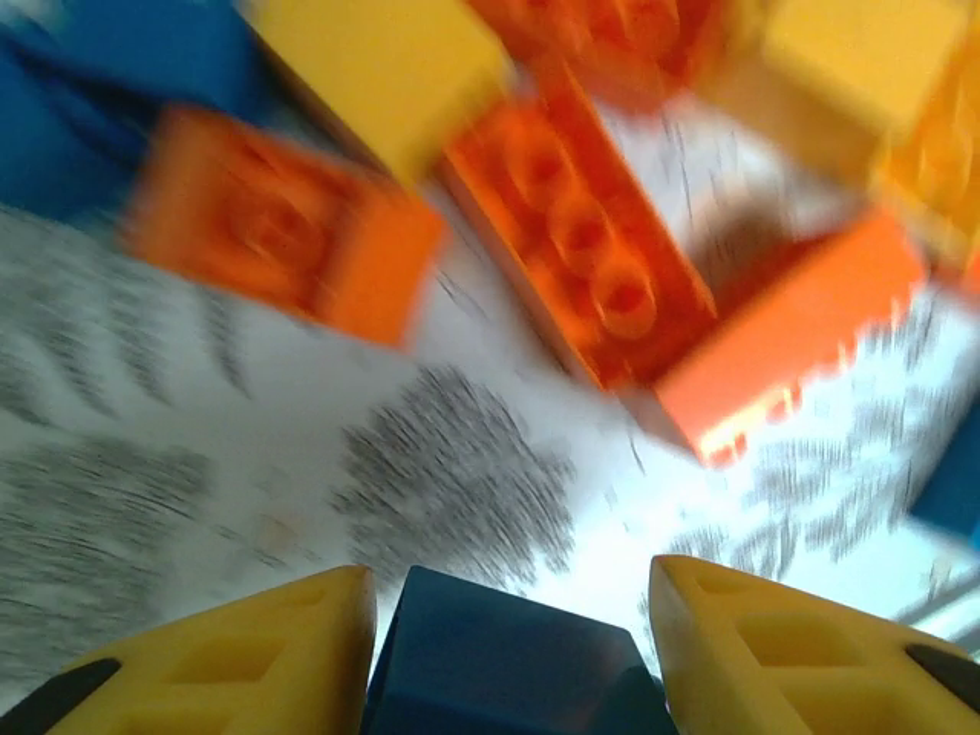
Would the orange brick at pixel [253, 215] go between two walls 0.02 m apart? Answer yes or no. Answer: no
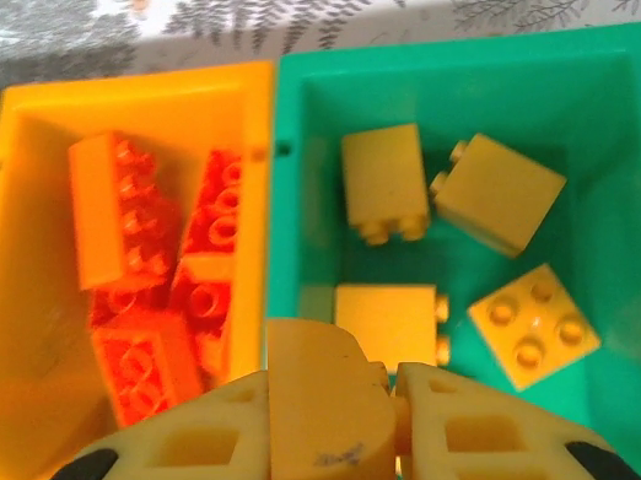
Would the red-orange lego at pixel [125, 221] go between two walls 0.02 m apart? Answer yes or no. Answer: no
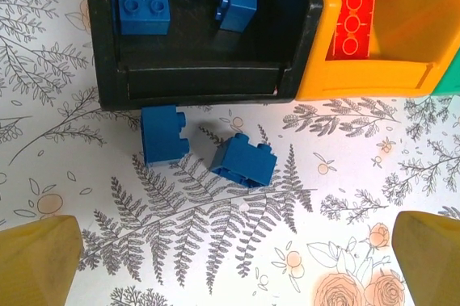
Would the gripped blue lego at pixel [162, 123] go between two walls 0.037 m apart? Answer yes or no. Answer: yes
